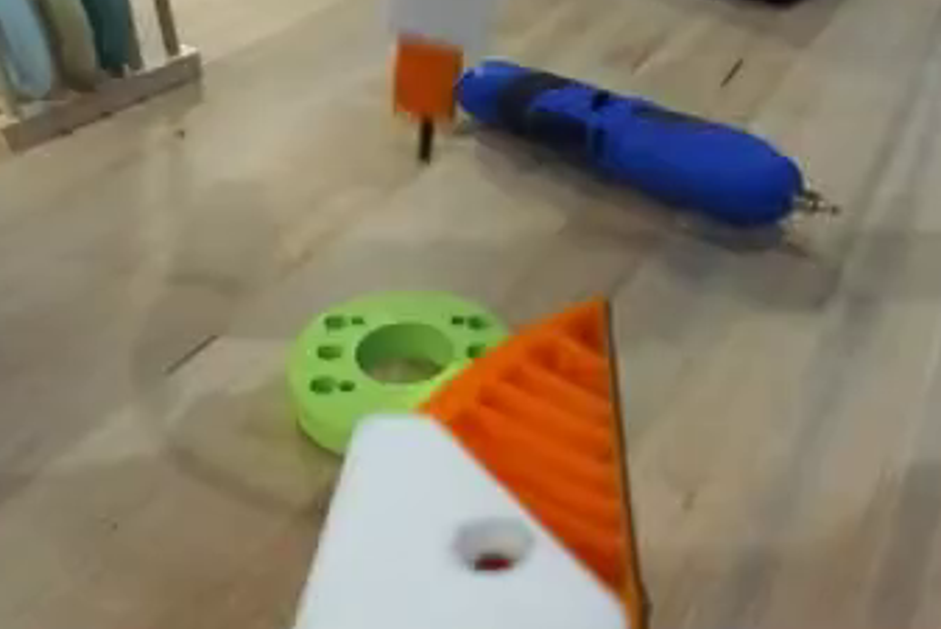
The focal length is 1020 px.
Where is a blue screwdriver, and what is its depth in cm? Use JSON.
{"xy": [682, 157], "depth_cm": 51.8}
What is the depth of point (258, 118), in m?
0.587
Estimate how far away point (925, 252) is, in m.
0.527
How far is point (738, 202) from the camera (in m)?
0.511
